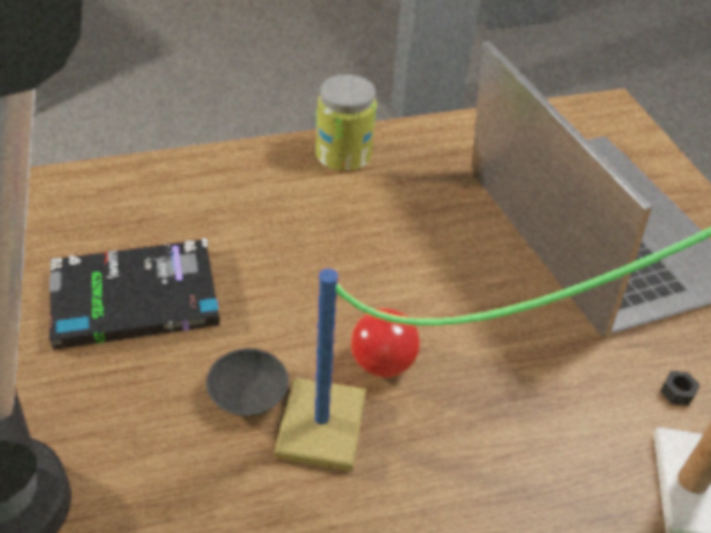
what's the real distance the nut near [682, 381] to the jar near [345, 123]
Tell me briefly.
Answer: Around 49.7 cm.
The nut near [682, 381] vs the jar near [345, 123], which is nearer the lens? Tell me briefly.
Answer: Pretty sure it's the nut.
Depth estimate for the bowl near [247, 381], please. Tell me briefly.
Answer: The bowl near [247, 381] sits about 84.1 cm away.
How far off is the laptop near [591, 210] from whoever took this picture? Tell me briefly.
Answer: That's 85.5 cm.
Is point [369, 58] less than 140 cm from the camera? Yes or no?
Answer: no
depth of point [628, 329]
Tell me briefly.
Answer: 91.8 cm or so.
